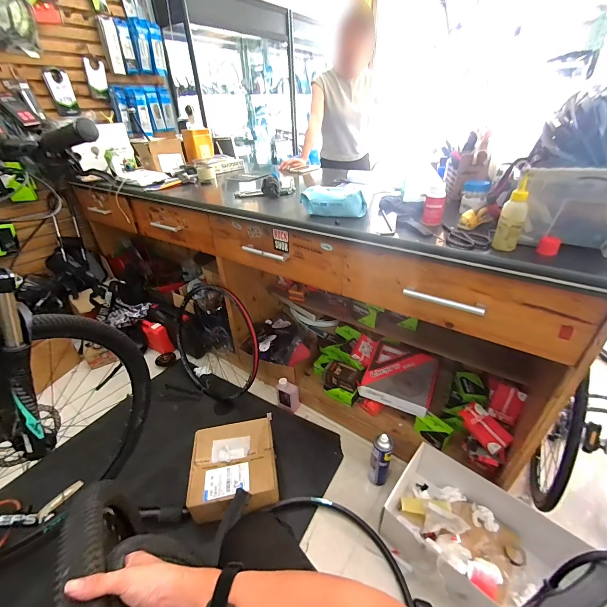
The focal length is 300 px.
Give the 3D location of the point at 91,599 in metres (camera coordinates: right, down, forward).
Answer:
(-0.238, 0.332, 0.338)

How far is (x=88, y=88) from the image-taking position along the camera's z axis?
5.843 ft

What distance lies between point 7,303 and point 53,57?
1.789 metres

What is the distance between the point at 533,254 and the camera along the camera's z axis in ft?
2.005

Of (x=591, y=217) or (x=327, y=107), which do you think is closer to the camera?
(x=591, y=217)

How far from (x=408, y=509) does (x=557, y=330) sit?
2.384 ft

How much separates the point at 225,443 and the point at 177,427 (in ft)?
1.281

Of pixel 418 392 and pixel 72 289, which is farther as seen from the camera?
pixel 72 289

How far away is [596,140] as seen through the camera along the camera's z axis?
1.709 ft

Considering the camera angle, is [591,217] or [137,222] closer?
[591,217]

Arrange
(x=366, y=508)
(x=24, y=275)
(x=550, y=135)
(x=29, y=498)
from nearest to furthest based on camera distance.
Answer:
(x=550, y=135) < (x=366, y=508) < (x=29, y=498) < (x=24, y=275)

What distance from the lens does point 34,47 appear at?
5.064 feet

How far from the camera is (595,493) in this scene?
43.27 inches

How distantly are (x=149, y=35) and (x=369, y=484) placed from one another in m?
2.742

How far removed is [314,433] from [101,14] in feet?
8.331

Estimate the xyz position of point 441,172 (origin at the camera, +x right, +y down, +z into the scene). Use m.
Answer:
(0.439, -0.417, 0.961)

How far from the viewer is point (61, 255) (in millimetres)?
1803

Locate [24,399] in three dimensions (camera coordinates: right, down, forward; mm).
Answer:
(-619, 213, 669)

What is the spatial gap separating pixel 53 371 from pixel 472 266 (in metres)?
1.928

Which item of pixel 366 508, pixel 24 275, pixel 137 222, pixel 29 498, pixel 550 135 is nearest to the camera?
pixel 550 135

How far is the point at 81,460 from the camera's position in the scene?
1.199m

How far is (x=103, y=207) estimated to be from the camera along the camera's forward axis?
5.274 ft

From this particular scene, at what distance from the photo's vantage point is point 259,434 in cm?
110.4
